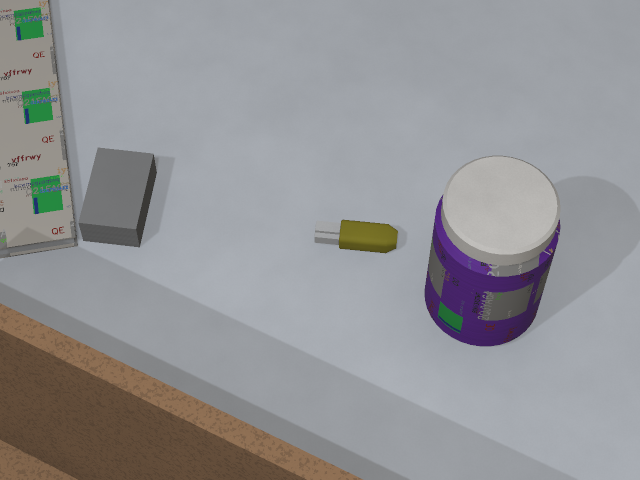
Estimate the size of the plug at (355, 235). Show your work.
Physical span ≈ 4.8 cm
Edge pixels: (315, 231), (396, 239)
Span in the image = √((396 − 315)² + (239 − 231)²) = 81 px
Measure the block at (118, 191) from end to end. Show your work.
Physical span ≈ 5.9 cm
Edge pixels: (107, 243), (128, 151)
Span in the image = √((128 − 107)² + (243 − 151)²) = 94 px
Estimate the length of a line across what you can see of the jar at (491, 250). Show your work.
Physical span ≈ 6.5 cm
Edge pixels: (431, 242), (552, 259)
Span in the image = √((552 − 431)² + (259 − 242)²) = 122 px
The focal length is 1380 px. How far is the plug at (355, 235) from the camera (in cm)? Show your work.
Depth = focal length × physical span ÷ span in the image = 1380 × 4.8 ÷ 81 = 81.8 cm
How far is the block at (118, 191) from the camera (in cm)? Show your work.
Depth = focal length × physical span ÷ span in the image = 1380 × 5.9 ÷ 94 = 86.6 cm
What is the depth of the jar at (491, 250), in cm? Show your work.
Depth = focal length × physical span ÷ span in the image = 1380 × 6.5 ÷ 122 = 73.5 cm
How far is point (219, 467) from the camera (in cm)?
62.1
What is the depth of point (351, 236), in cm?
82.3
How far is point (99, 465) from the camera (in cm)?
71.2
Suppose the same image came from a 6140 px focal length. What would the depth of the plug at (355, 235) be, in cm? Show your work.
Depth = focal length × physical span ÷ span in the image = 6140 × 4.8 ÷ 81 = 363.9 cm
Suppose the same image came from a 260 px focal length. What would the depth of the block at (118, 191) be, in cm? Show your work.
Depth = focal length × physical span ÷ span in the image = 260 × 5.9 ÷ 94 = 16.3 cm
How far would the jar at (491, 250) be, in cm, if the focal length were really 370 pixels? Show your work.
Depth = focal length × physical span ÷ span in the image = 370 × 6.5 ÷ 122 = 19.7 cm
